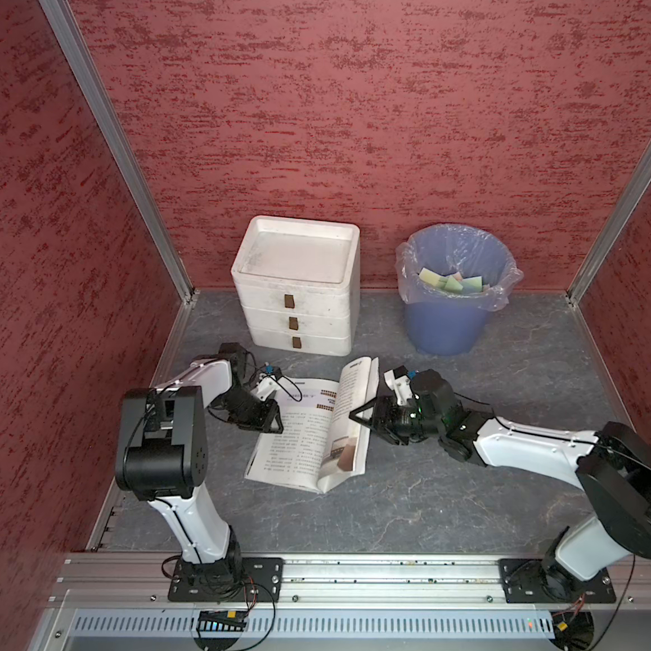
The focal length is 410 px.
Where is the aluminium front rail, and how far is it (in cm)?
(309, 582), 76.8 cm
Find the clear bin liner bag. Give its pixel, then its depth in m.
(438, 249), 1.006 m
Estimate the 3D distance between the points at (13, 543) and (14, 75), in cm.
75.4
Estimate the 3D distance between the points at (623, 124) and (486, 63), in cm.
34.9
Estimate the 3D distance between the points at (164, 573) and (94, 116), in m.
0.915
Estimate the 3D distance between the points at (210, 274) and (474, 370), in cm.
81.5
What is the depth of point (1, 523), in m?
0.634
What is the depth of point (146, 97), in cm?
84.4
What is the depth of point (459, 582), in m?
0.768
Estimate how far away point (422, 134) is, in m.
0.893
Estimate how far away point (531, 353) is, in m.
1.097
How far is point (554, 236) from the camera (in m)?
1.117
